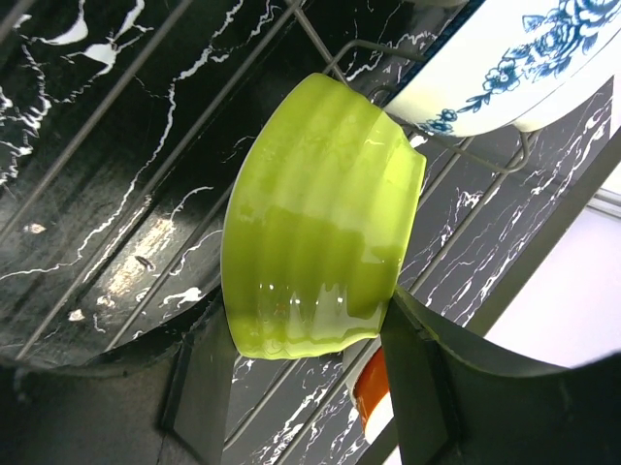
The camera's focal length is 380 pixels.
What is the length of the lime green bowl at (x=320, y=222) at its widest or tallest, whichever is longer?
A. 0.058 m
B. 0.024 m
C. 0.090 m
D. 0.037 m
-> C. 0.090 m
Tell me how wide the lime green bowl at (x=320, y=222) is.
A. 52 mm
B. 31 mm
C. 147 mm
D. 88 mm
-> A. 52 mm
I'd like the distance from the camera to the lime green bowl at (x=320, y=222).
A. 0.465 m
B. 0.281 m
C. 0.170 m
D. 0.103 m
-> D. 0.103 m
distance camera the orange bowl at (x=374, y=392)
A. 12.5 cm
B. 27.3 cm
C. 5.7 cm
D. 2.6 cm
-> B. 27.3 cm
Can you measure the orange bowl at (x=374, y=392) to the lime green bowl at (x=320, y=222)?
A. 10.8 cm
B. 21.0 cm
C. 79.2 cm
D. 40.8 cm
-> B. 21.0 cm
